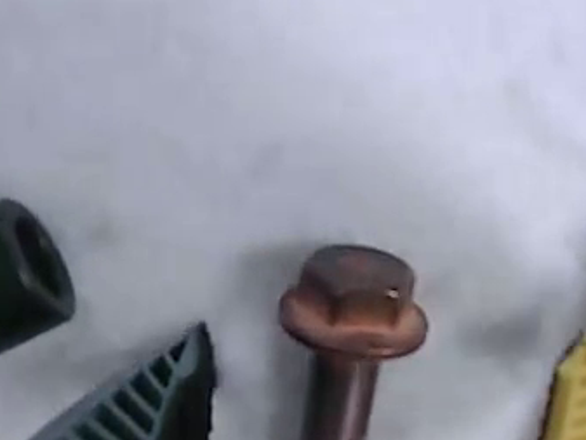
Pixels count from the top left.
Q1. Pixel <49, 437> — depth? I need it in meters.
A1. 0.097 m

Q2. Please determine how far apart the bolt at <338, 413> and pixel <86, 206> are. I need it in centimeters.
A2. 4.8 cm

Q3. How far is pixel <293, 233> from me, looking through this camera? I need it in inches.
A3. 4.5 in

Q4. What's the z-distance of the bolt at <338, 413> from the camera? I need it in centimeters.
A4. 11.6 cm

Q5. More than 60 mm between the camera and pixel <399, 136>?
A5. yes

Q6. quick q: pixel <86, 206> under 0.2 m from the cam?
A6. yes

